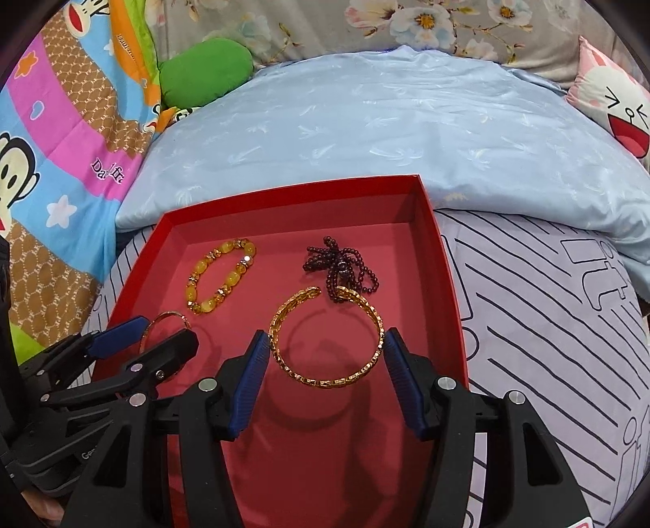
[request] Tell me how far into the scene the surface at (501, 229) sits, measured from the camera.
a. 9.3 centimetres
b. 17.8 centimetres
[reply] b
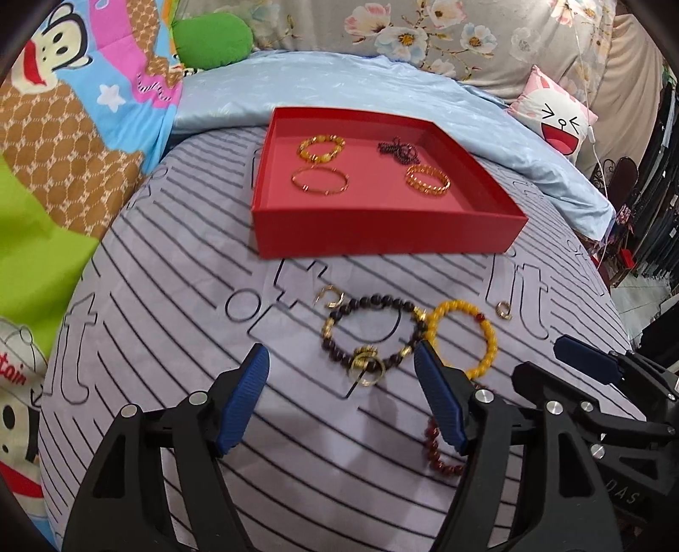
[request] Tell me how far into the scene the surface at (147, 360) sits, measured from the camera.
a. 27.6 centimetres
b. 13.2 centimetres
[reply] b
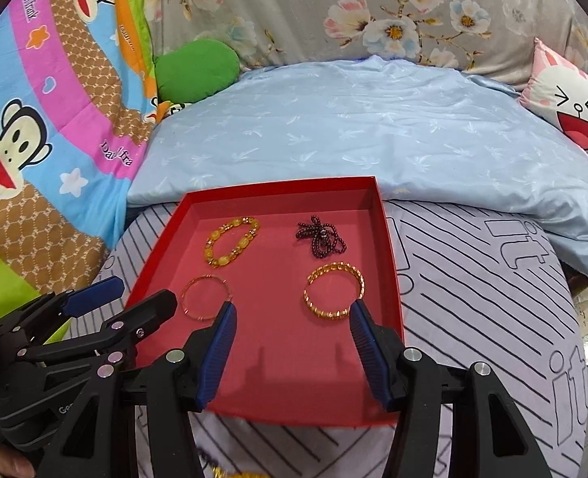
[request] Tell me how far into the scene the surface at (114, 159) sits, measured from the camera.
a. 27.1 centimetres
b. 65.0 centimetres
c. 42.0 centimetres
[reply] c
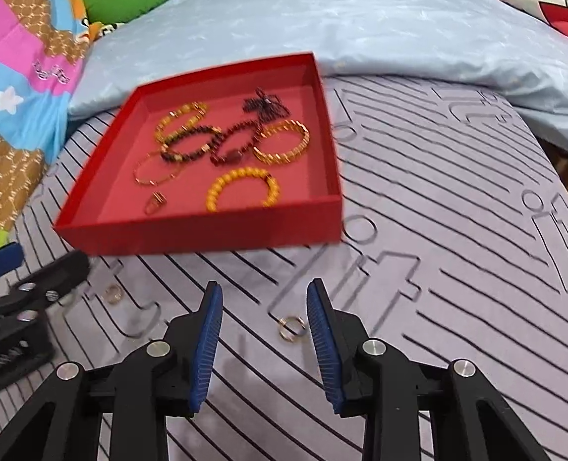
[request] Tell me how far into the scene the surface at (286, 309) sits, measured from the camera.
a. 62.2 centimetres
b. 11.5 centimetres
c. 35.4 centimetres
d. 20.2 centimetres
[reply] d
